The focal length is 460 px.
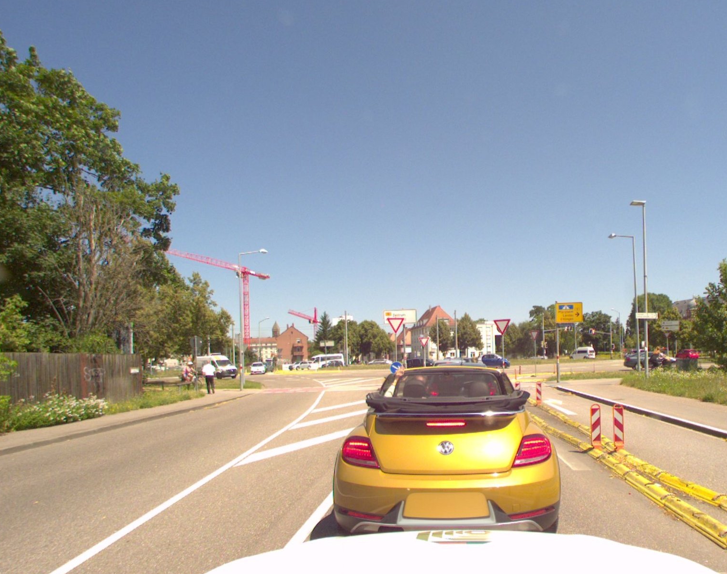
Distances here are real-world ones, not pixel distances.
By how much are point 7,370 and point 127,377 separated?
686cm

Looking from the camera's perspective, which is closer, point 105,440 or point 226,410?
point 105,440

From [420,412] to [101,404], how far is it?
1618 centimetres

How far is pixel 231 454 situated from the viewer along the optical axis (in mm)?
8116

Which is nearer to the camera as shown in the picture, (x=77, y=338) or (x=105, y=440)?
(x=105, y=440)

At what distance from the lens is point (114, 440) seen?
11.3m

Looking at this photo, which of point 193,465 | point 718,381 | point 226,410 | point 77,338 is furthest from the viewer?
point 77,338

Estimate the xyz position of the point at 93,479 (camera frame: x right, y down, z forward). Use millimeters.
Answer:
(-3721, 2735, 7081)

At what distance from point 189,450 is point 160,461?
32.0 inches

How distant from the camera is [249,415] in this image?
1484cm

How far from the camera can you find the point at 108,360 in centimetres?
1825

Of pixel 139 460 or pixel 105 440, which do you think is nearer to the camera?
pixel 139 460

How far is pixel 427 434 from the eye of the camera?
3.33m

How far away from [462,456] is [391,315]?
892 inches

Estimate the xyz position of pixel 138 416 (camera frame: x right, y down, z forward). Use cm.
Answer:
(-681, 411, 1566)

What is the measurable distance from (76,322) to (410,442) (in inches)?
864

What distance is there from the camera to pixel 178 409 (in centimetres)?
1756

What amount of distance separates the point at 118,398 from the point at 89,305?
3790 millimetres

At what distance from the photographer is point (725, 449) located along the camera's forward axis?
6.09 m

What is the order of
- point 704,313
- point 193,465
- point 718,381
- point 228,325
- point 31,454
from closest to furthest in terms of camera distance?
1. point 193,465
2. point 31,454
3. point 718,381
4. point 704,313
5. point 228,325

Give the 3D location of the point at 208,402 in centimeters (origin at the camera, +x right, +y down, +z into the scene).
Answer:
(-627, 489, 2060)

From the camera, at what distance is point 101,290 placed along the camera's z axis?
19678 millimetres

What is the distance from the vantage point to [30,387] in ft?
48.6
